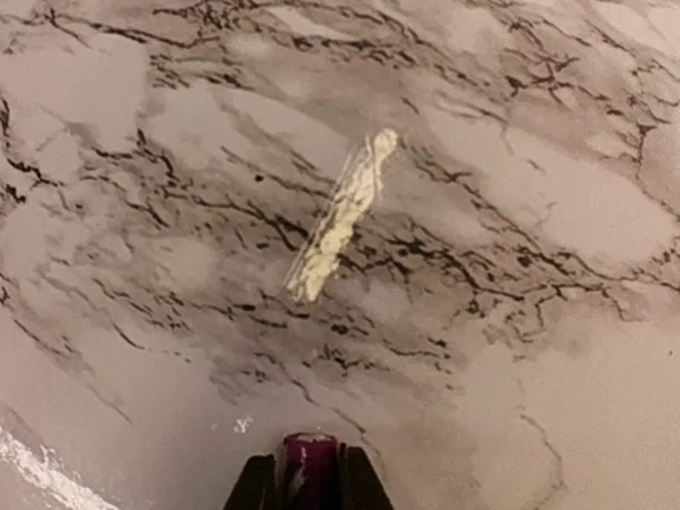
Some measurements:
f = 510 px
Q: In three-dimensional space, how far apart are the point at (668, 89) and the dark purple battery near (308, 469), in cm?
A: 14.2 centimeters or so.
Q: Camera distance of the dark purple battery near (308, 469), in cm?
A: Approximately 9.0 centimeters.
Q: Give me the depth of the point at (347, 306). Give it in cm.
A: It's about 10.6 centimeters away.
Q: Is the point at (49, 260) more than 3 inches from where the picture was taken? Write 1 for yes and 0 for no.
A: 1
